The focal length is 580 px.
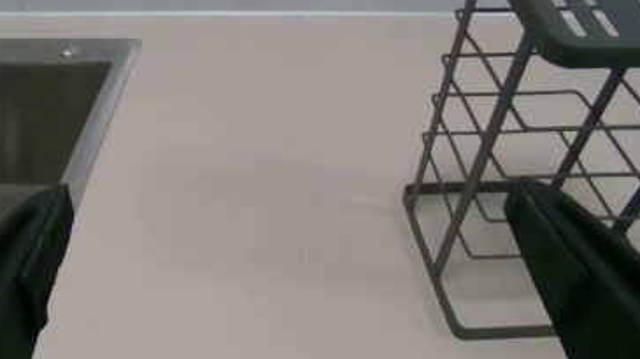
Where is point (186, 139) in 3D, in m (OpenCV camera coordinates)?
(-0.123, -0.037, 0.519)

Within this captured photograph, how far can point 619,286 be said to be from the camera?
100 millimetres

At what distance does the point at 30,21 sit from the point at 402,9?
479 millimetres

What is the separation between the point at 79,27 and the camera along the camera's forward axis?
70.2 centimetres

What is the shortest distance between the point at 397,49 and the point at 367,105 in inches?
5.58

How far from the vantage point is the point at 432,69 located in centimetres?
66.8

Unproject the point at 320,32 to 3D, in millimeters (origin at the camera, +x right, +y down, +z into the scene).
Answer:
(-3, -179, 728)

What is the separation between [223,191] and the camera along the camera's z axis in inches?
18.20

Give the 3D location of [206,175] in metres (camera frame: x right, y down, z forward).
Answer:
(-0.097, -0.003, 0.478)

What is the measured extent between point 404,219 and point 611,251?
0.348m

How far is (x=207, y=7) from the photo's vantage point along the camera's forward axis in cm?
75.6

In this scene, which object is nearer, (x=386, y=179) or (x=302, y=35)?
(x=386, y=179)

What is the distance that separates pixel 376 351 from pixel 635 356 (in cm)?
27.2

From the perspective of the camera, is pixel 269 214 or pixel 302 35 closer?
pixel 269 214

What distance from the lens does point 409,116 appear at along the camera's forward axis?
579 millimetres

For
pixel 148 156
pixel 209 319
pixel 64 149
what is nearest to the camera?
pixel 209 319

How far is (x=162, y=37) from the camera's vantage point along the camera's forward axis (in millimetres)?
684

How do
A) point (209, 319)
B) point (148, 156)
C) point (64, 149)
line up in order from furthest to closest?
point (64, 149)
point (148, 156)
point (209, 319)

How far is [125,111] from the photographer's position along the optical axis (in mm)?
549

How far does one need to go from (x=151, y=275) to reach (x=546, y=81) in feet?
1.594

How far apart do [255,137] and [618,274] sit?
444 millimetres

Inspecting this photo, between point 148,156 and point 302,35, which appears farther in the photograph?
point 302,35

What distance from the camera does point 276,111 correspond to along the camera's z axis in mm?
570
